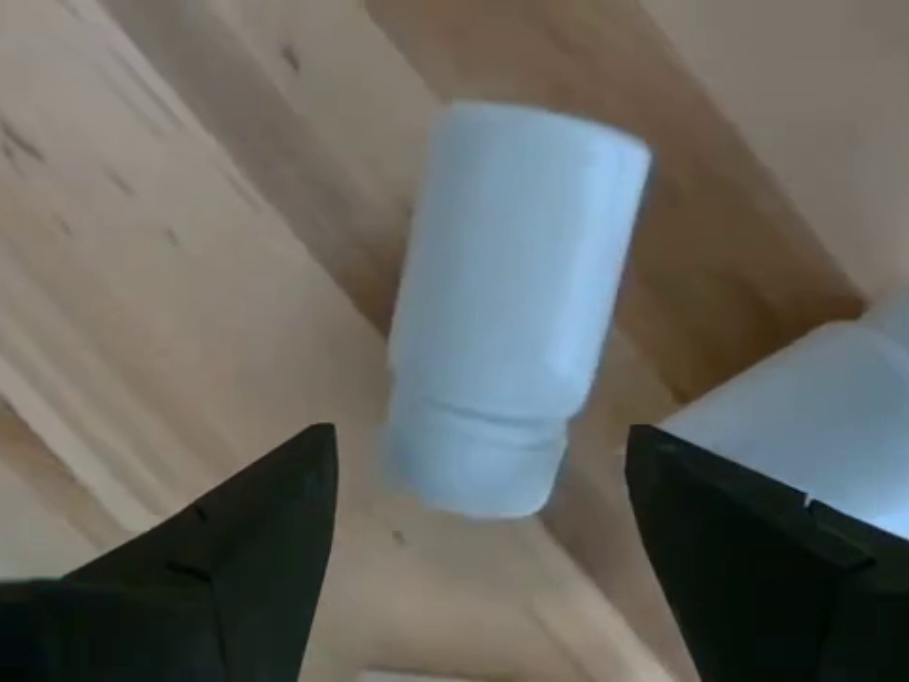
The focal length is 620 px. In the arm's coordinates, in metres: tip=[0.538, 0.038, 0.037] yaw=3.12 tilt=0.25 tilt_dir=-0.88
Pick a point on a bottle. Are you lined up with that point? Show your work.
Bottle: pixel (512, 302)
Where the gripper would land: (491, 445)
Offset right in the picture ≈ 0.003 m
Offset up in the picture ≈ 0.025 m
Picture right, in the arm's axes = (cos(yaw), sin(yaw)) = (cos(3.12), sin(3.12)) = (-1.000, 0.022)
Picture up, in the arm's axes = (-sin(yaw), cos(yaw)) = (-0.022, -1.000)
Move = offset right × picture right + offset up × picture up = 0.003 × (-1.000, 0.022) + 0.025 × (-0.022, -1.000) = (-0.004, -0.025) m
New position = tip + move = (0.538, 0.038) + (-0.004, -0.025) = (0.534, 0.013) m
Distance to move = √((-0.004)² + (-0.025)²) = 0.025 m
Lined up (within 0.02 m)? 0.025 ≥ 0.02, so no
